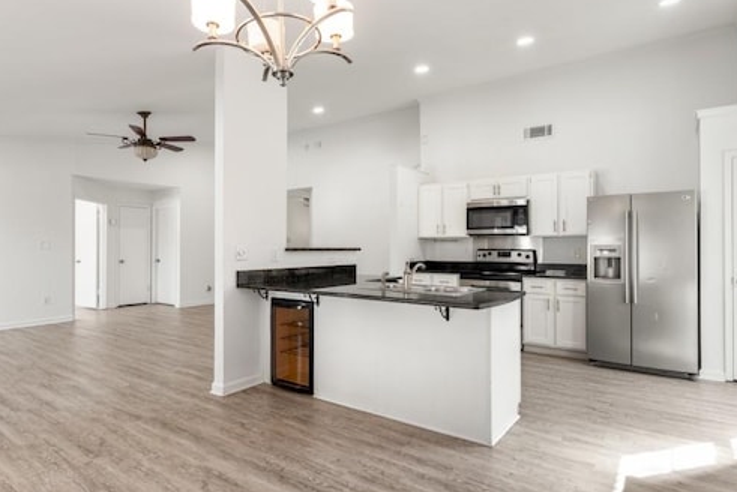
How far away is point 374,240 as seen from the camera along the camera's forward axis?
24.5 ft

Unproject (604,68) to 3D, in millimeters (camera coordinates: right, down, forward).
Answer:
(2689, -2038, 5325)

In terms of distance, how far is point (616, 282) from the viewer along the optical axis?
467 centimetres

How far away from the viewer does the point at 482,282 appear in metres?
5.49

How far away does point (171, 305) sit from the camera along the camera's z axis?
919cm

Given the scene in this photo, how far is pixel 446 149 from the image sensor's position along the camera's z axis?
6.40 meters

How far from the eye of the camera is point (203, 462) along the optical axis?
101 inches

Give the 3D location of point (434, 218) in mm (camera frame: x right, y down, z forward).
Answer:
(881, -374, 6131)

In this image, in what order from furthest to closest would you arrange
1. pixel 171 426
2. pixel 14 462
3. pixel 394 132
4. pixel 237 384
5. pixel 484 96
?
pixel 394 132, pixel 484 96, pixel 237 384, pixel 171 426, pixel 14 462

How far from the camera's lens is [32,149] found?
6.92 meters

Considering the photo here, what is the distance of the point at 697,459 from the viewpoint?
2.73 m

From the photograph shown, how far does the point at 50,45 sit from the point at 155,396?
10.5 ft

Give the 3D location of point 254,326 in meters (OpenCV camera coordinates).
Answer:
(-1.05, 0.74, 4.07)

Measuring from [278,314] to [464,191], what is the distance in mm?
3087

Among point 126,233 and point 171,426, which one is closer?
point 171,426

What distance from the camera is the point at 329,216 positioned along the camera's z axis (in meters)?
8.01

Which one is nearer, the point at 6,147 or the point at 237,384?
the point at 237,384

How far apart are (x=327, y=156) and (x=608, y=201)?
187 inches

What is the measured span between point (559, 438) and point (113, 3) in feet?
14.5

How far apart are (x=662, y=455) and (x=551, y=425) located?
643 mm

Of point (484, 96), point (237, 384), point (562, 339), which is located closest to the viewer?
point (237, 384)

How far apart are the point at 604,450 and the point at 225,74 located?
3.91 m
